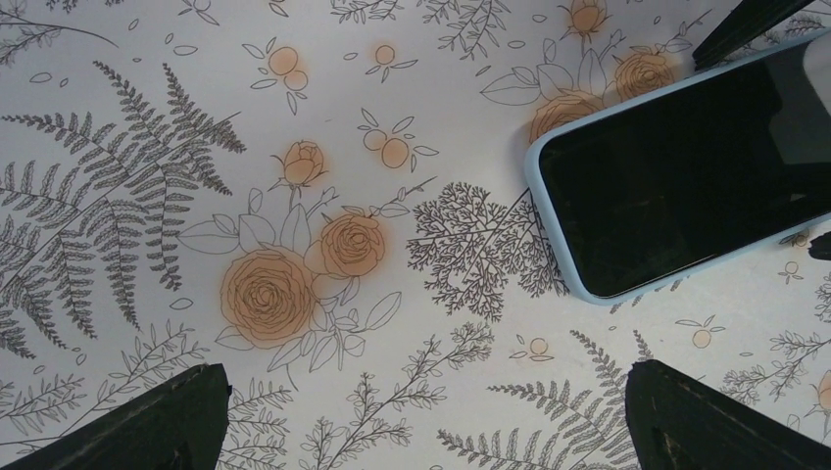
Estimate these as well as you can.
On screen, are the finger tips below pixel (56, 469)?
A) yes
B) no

B)

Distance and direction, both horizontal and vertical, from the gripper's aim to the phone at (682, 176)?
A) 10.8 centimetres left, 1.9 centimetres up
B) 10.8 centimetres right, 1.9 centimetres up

B)

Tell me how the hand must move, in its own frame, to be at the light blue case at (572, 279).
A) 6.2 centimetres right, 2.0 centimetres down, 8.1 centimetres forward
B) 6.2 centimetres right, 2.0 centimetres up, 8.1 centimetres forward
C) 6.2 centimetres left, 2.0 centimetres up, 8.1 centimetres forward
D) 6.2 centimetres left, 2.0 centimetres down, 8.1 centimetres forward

A)

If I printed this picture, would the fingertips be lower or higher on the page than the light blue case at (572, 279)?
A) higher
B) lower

B)

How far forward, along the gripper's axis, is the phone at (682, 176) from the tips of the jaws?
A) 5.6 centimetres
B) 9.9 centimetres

B)

